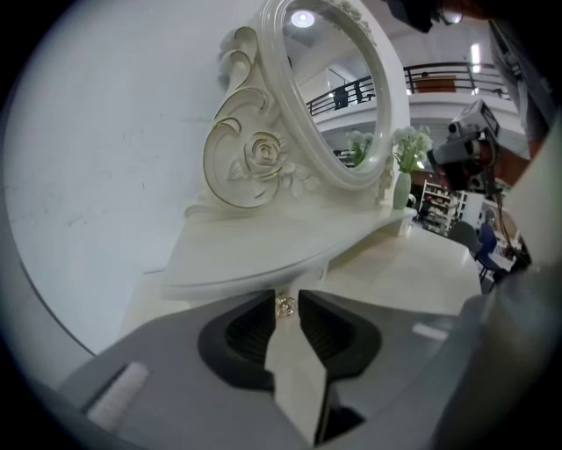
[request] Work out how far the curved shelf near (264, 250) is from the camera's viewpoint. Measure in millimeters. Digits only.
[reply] 127
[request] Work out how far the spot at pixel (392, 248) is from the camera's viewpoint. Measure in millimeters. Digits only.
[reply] 321
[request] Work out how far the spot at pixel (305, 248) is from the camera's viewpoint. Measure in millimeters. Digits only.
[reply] 133
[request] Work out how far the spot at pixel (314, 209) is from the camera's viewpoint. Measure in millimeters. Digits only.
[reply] 286
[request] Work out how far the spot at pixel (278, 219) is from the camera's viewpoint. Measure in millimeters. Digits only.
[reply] 226
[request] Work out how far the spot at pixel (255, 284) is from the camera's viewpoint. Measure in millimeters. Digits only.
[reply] 92
